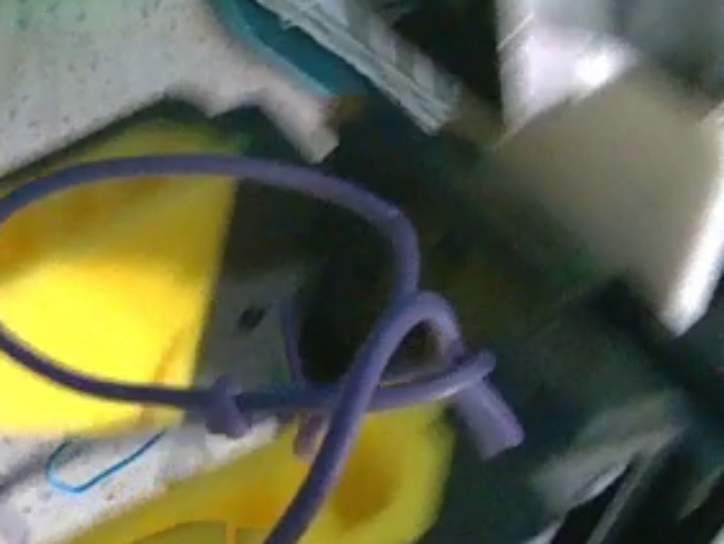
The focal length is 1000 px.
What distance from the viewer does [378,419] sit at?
11.8cm

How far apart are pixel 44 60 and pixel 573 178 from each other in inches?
8.24

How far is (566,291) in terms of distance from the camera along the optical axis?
0.140 meters

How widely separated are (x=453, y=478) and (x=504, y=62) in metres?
0.047

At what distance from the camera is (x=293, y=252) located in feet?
0.554

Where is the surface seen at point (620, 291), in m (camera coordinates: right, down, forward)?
(0.035, 0.002, 0.143)

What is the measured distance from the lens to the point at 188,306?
0.161m

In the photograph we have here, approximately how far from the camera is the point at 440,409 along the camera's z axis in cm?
12.0

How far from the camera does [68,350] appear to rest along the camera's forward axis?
0.152 m

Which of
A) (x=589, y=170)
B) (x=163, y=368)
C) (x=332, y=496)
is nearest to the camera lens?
(x=332, y=496)

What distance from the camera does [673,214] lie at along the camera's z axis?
0.448 ft

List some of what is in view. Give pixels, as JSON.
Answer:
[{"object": "purple cable", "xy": [165, 183]}]

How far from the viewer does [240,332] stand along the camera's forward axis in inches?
6.80

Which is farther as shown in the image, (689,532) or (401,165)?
(401,165)

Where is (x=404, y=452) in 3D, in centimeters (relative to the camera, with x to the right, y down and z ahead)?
(0.4, 2.0, 11.6)

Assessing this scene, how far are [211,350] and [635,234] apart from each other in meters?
0.071

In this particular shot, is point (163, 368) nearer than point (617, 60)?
No
